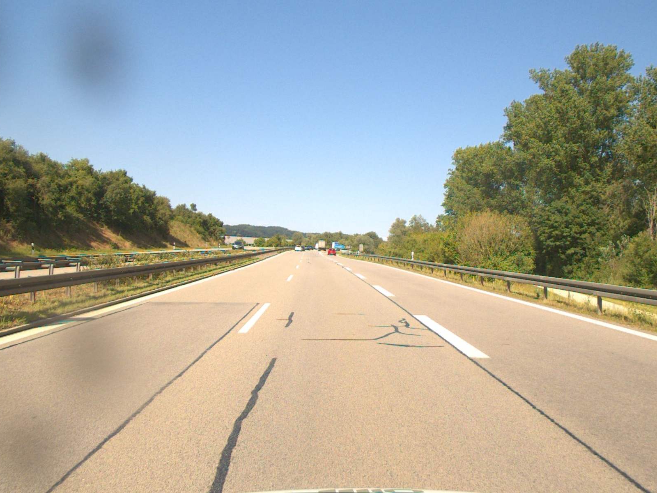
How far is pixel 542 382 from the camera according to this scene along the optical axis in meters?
7.65

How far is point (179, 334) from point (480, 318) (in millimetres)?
6837

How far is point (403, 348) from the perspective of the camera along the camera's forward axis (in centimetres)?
1019

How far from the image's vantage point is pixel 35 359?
8.95 metres

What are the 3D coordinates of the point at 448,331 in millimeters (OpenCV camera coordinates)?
(2232, 1504, 12334)

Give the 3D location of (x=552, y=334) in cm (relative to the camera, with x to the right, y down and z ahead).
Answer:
(413, 154, 1221)

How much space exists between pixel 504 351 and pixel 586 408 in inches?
136

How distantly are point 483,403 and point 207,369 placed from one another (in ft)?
11.4

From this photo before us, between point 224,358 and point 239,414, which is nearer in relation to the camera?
point 239,414

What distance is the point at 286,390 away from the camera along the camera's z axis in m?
7.15

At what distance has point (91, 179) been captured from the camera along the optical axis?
74266 millimetres

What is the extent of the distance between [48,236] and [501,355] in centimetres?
5928

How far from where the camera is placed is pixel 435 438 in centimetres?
535

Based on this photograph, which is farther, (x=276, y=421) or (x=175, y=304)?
(x=175, y=304)

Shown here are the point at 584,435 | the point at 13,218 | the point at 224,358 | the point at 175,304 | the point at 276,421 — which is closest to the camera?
the point at 584,435

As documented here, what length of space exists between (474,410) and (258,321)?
7.90 meters

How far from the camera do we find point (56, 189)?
212 feet

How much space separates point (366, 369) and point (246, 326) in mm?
4747

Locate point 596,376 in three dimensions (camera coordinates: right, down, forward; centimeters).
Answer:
(329, 151, 809)

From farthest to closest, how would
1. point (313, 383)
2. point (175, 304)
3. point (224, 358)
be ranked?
1. point (175, 304)
2. point (224, 358)
3. point (313, 383)

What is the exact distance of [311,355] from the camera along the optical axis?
31.0 feet

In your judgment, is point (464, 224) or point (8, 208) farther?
point (464, 224)

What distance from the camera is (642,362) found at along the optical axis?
9.17m
